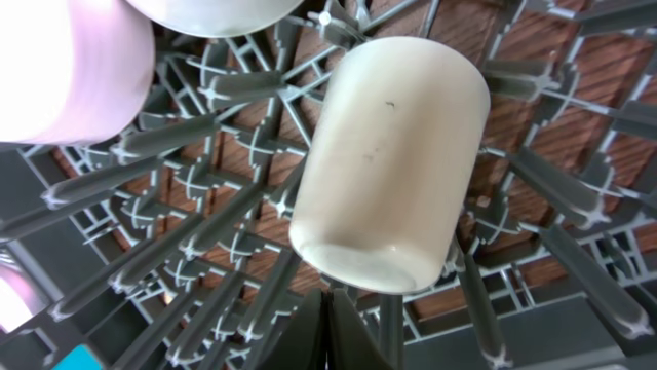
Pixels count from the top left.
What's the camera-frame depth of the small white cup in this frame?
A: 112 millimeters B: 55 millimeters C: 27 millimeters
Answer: A
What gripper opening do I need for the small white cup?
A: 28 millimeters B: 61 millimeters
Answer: B
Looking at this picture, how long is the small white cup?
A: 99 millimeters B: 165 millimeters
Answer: A
